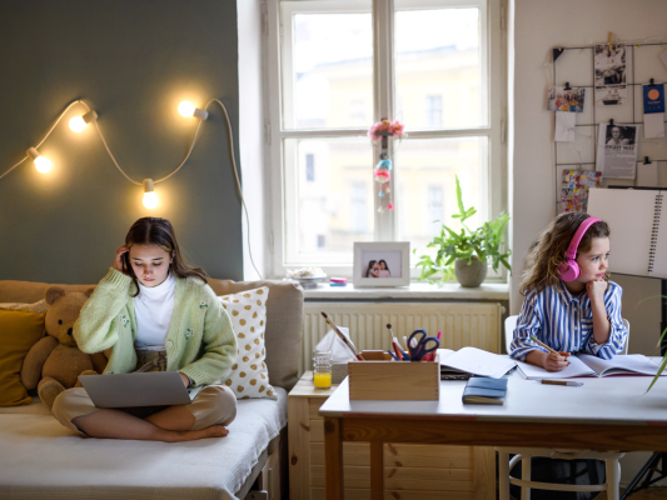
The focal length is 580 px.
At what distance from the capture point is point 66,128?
2.61m

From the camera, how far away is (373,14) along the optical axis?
2.86 meters

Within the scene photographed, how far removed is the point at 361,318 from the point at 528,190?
92 cm

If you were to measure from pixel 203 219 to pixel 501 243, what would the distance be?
135 cm

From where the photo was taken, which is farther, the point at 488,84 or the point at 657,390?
the point at 488,84

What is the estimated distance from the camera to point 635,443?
1145 mm

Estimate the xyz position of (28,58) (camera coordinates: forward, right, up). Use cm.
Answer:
(262, -139, 88)

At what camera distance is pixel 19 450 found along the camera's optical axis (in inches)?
65.3

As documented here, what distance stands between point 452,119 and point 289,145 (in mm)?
832

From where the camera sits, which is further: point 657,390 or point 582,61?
point 582,61

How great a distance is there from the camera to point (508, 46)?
2.71 m

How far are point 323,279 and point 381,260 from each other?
0.96 feet

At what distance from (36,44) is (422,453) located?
2.42 meters

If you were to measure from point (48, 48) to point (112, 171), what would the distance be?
638 mm

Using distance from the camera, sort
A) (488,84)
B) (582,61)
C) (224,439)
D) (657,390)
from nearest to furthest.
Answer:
(657,390) < (224,439) < (582,61) < (488,84)

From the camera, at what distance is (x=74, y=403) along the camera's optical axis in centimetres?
176

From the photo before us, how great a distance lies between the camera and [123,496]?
1.43m

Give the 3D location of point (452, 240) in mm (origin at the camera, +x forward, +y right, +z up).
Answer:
(2643, 545, 43)

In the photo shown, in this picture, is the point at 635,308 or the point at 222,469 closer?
the point at 222,469

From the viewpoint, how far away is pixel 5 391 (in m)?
2.09

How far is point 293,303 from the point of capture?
2.31 metres

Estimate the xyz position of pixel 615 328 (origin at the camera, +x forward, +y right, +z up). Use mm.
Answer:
(1852, 902, -250)

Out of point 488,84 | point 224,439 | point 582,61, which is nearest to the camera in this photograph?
point 224,439
